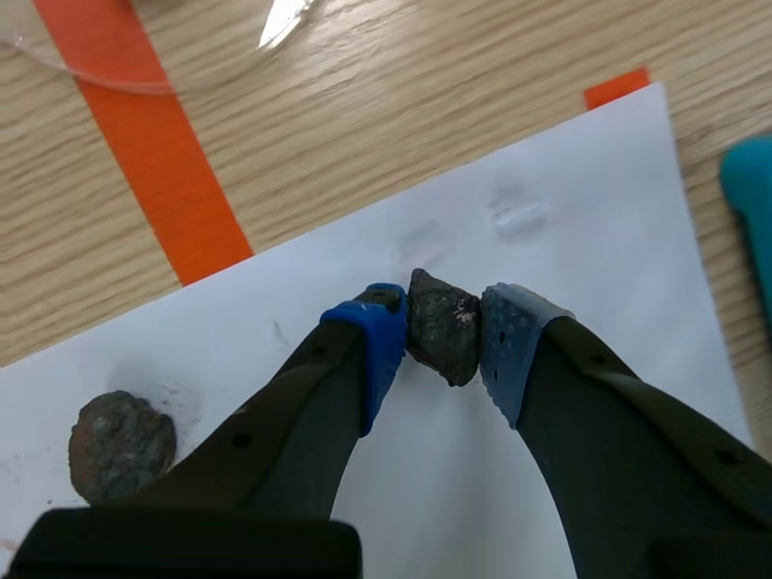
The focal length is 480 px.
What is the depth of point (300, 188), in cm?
12.2
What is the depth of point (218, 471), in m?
0.073
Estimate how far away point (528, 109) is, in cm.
12.6
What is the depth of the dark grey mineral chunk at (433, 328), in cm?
14.9
